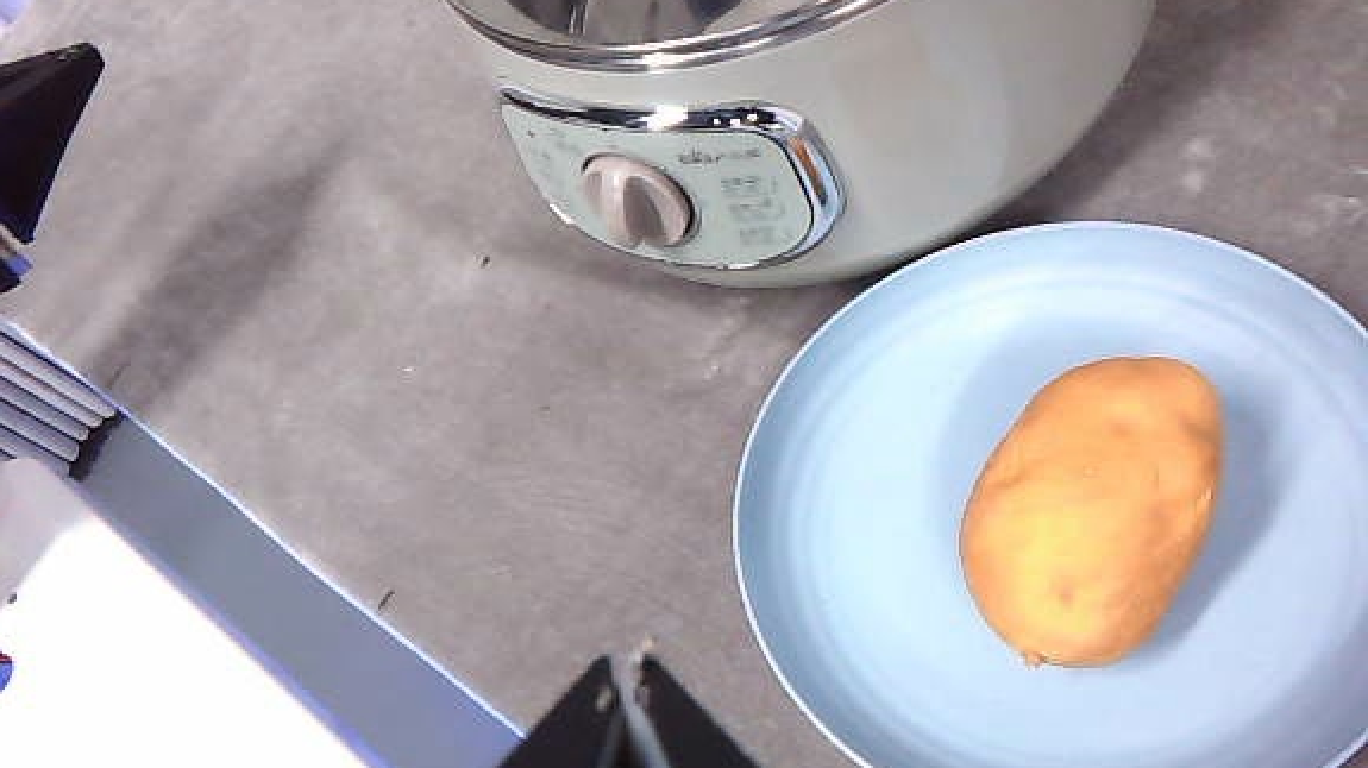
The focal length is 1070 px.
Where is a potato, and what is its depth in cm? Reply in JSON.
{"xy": [1086, 526], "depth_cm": 28.6}
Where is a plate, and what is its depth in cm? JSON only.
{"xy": [1181, 740], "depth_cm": 30.8}
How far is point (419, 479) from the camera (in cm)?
45.2
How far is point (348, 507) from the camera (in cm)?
45.9
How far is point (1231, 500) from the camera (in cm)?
32.8
